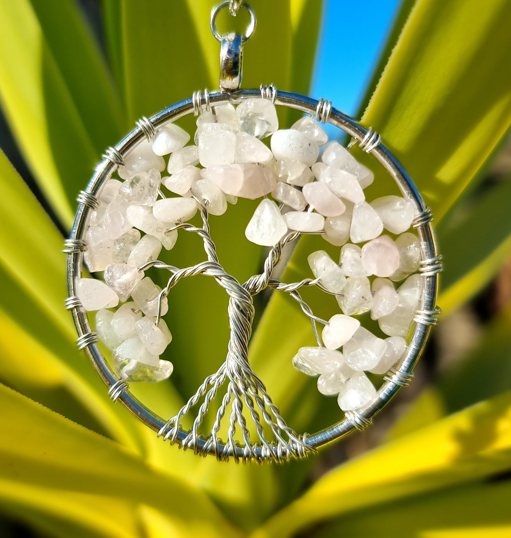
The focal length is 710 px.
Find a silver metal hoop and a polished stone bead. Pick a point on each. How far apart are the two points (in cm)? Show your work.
Silver metal hoop: pixel (425, 269), depth ~ 9.9 cm
Polished stone bead: pixel (339, 182), depth ~ 9.7 cm
Difference in the image plane ~ 1.7 cm
Depth difference = 9.9 - 9.7 = 0.2 cm
Straight-line distance = sqrt(difference in the image plane**2 + depth difference**2) = sqrt(1.7**2 + 0.2**2) = 1.7 cm
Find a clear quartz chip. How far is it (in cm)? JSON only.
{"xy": [346, 163], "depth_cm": 9.7}
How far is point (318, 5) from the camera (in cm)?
11.9
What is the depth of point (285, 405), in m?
0.109
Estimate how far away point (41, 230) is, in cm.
10.7
